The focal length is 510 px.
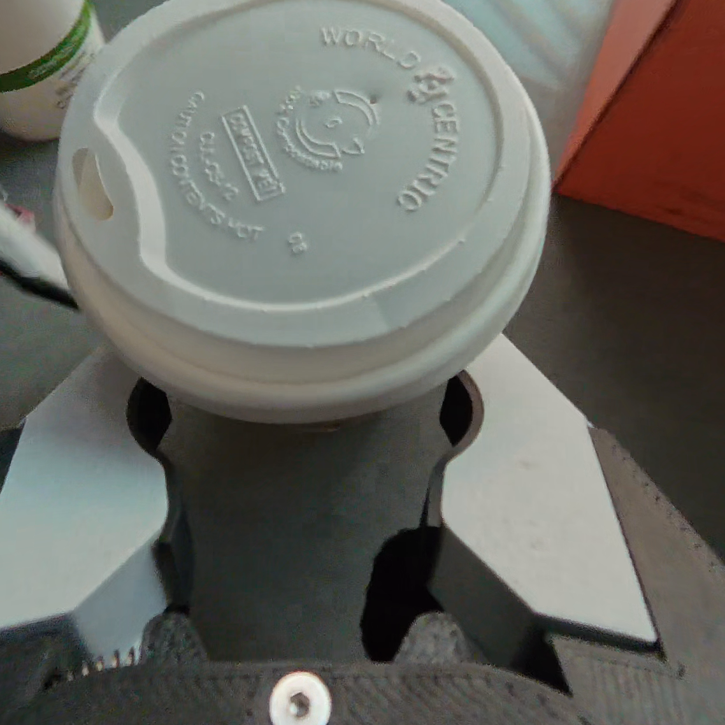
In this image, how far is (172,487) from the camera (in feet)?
0.247

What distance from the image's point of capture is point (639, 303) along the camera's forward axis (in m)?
0.207

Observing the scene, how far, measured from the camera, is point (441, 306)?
0.250 feet

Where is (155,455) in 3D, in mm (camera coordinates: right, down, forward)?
(-36, 16, 84)

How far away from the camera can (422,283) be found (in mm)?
76

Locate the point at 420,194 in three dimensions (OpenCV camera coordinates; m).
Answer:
(0.008, -0.027, 0.082)

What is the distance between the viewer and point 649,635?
6.5 cm

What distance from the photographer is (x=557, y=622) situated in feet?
0.212

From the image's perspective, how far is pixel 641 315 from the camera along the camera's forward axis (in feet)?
0.675

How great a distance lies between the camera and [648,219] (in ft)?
0.716

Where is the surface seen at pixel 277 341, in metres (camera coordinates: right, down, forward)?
(-0.013, -0.003, 0.072)

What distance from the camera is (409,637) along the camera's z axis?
0.200 feet
